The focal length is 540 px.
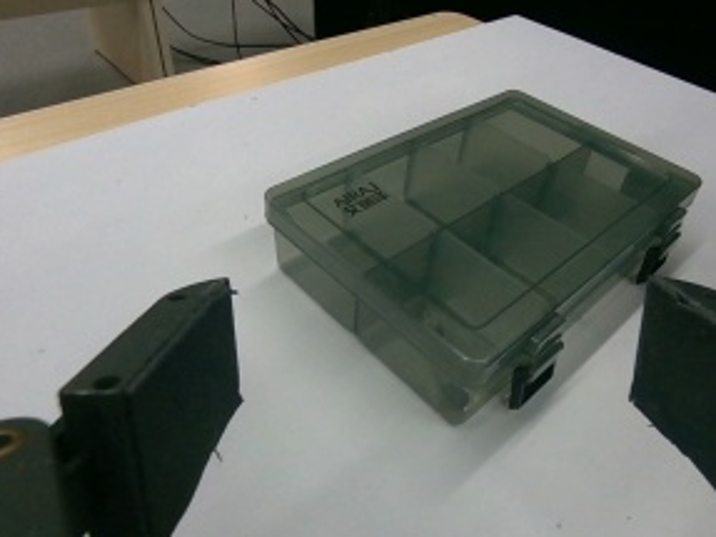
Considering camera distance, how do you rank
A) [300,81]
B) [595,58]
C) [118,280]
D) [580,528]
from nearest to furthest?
[580,528], [118,280], [300,81], [595,58]

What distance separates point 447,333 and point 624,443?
9.2 centimetres

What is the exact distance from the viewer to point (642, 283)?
28.8cm

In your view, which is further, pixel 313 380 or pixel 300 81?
pixel 300 81

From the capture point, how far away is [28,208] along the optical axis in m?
0.311

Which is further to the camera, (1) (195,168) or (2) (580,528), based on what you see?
(1) (195,168)

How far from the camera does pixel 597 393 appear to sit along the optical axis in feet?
0.769

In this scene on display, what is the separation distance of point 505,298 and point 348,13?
1.390 meters

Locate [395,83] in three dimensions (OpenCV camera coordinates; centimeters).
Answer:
(3.2, -15.6, 45.8)

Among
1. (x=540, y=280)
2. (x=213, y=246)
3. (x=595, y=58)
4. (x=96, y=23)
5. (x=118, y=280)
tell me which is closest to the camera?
(x=540, y=280)

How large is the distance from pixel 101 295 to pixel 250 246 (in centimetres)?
7.6

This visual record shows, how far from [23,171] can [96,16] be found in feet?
6.182

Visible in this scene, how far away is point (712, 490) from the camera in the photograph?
20.3cm

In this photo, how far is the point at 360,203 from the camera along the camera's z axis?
25.5cm

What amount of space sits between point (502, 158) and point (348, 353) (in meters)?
0.148

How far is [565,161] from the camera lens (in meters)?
0.300

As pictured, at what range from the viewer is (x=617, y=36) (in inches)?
37.46

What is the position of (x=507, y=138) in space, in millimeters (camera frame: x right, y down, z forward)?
(89, -77, 316)

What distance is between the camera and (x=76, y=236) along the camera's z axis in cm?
29.7

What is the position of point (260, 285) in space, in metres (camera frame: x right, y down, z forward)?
(-0.048, 0.009, 0.276)

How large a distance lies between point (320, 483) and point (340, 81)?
0.345 metres

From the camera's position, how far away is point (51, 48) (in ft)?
6.753

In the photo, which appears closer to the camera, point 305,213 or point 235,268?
point 305,213
